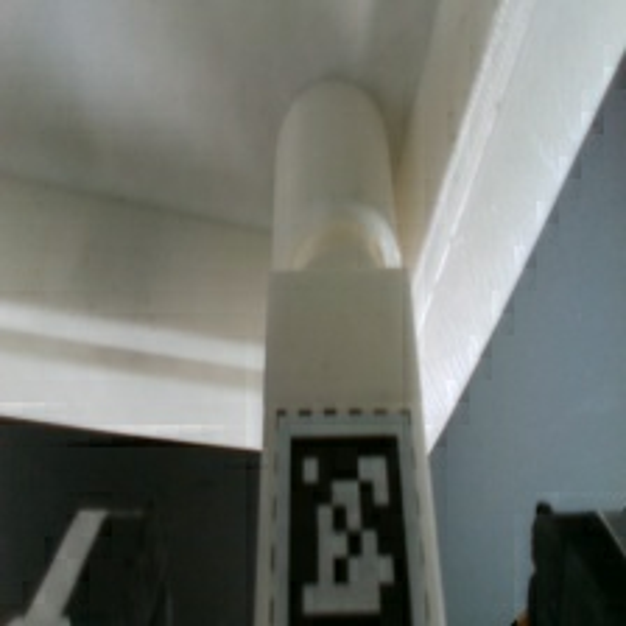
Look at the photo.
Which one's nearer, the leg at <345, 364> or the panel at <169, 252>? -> leg
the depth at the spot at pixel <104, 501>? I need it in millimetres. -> 228
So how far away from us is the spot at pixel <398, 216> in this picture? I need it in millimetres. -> 124
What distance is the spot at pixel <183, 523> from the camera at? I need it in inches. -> 9.5
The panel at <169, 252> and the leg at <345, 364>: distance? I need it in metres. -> 0.065
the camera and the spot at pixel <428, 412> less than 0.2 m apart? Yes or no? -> yes
